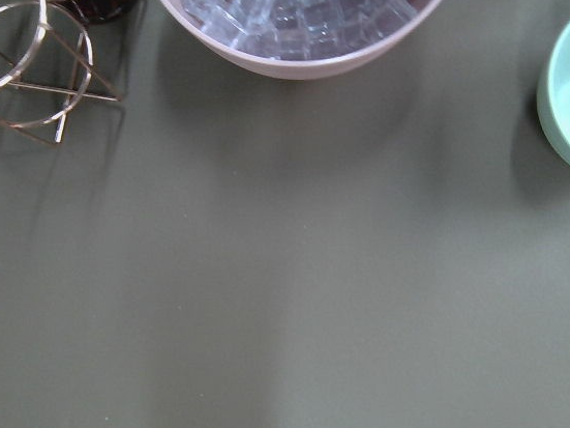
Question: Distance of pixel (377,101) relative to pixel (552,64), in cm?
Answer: Roughly 11.9 cm

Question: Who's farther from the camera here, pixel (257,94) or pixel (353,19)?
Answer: Pixel (257,94)

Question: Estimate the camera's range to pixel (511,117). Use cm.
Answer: Roughly 36.2 cm

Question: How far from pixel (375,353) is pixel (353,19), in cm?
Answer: Roughly 23.4 cm

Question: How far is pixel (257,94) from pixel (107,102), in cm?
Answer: Roughly 11.8 cm

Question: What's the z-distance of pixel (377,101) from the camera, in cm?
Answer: Roughly 36.7 cm

